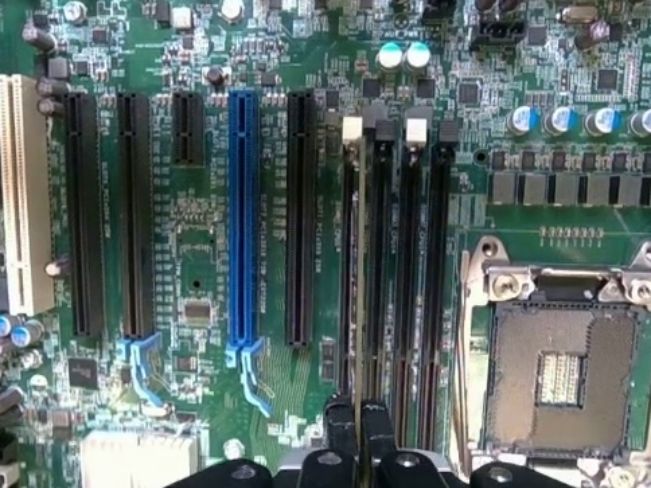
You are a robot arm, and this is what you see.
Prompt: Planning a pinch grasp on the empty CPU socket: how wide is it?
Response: Roughly 4.9 cm.

